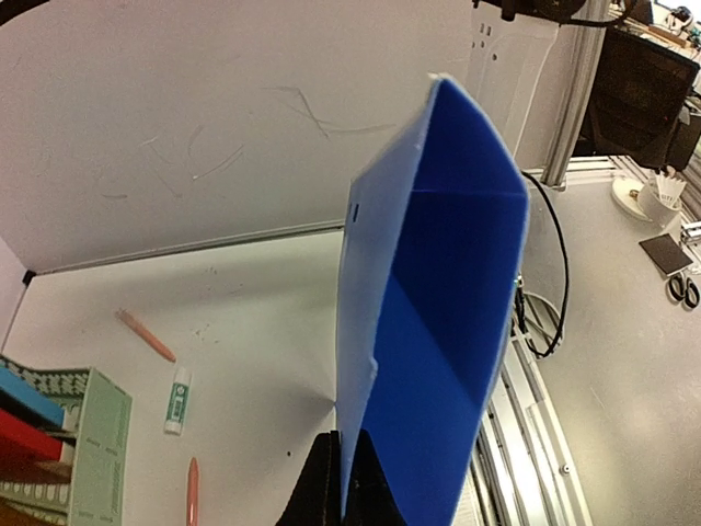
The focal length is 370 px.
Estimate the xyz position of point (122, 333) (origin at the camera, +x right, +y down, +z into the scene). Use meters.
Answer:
(-0.318, 0.112, 0.474)

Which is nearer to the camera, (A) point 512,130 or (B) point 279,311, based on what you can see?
(A) point 512,130

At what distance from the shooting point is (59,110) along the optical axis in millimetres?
396

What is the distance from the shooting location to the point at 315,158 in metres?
0.533

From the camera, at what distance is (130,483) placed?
33.1 cm

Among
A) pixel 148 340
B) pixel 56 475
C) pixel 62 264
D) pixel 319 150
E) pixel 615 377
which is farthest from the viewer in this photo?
pixel 62 264

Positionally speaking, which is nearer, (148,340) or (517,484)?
(517,484)

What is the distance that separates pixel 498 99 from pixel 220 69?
333mm

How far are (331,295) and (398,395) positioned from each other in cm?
37.9

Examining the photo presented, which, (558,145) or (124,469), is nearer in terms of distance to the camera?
(124,469)

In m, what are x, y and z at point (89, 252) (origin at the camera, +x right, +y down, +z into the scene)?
(-0.469, -0.007, 0.592)

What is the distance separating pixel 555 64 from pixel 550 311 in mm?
367

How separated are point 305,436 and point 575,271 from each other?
432 millimetres

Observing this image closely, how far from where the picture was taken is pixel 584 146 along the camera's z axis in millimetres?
1527

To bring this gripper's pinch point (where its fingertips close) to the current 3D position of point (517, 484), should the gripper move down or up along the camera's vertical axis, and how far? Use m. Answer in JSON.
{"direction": "down", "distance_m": 0.178}

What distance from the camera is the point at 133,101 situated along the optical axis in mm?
418

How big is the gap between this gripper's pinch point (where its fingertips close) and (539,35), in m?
0.298

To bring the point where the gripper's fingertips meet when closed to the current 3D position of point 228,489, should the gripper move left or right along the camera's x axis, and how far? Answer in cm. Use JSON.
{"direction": "left", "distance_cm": 11.8}

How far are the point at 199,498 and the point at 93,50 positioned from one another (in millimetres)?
545

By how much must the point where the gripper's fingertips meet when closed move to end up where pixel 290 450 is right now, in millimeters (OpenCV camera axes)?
(-52, 154, 266)

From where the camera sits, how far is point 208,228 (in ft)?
1.958

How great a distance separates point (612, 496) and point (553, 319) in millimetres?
238

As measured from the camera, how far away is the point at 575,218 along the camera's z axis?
0.544 metres

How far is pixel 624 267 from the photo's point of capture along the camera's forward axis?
467 millimetres

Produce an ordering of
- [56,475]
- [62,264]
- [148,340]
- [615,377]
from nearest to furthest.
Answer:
1. [56,475]
2. [615,377]
3. [148,340]
4. [62,264]

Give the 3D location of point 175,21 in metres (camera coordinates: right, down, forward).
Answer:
(-0.196, -0.281, 0.356)

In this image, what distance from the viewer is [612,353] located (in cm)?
38.0
